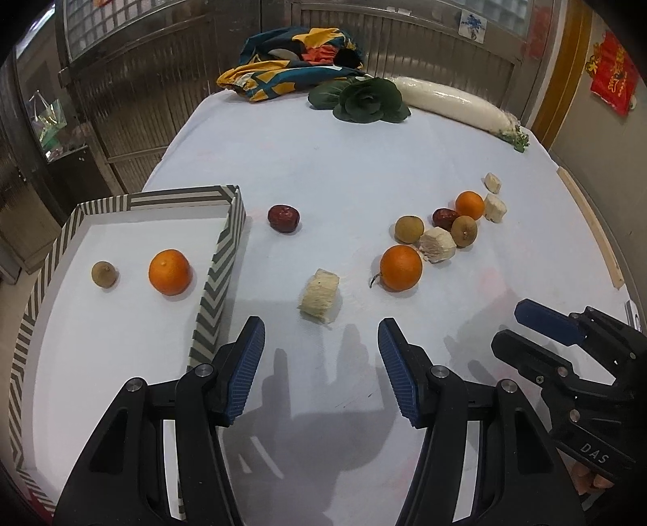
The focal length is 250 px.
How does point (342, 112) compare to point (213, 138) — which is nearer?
point (213, 138)

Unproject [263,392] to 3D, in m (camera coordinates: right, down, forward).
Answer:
(-0.035, 0.079, 0.137)

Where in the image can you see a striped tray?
(227, 243)

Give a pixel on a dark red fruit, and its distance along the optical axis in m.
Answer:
(284, 219), 0.198 m

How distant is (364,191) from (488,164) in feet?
0.816

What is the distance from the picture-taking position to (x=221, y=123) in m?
0.337

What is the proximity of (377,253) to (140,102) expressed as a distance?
89.7 centimetres

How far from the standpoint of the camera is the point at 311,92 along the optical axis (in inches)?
13.84

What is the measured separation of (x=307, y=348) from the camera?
15.5 cm

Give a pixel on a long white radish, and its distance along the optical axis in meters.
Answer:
(453, 103), 0.361 meters

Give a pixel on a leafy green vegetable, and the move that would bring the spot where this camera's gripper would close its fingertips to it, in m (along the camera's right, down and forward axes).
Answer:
(370,99), offset (0.084, -0.308, 0.212)

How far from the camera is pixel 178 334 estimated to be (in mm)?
152

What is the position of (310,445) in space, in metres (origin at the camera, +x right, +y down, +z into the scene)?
(-0.006, 0.108, 0.120)

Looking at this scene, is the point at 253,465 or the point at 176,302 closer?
the point at 253,465

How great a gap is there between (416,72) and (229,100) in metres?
0.484

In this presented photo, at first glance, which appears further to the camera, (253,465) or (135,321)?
(135,321)

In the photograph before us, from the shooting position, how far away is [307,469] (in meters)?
0.110

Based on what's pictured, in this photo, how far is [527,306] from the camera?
4.89 inches

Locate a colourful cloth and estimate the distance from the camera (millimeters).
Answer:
[291,61], 365 millimeters

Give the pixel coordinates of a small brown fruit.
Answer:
(104,274)

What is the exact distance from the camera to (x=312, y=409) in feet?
0.436

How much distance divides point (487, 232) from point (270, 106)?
0.393 m

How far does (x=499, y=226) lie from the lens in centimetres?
23.0
